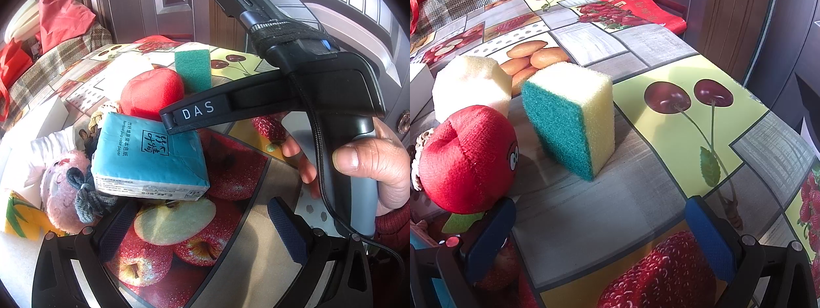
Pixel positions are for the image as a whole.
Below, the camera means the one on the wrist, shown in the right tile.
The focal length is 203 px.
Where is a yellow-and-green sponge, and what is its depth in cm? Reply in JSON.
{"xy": [573, 119], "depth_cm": 8.6}
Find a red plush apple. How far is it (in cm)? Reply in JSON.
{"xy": [468, 159], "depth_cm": 8.0}
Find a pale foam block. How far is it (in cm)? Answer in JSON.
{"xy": [470, 87], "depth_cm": 10.3}
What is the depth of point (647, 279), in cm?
8.6
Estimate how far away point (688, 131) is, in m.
0.139
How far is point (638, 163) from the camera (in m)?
0.127
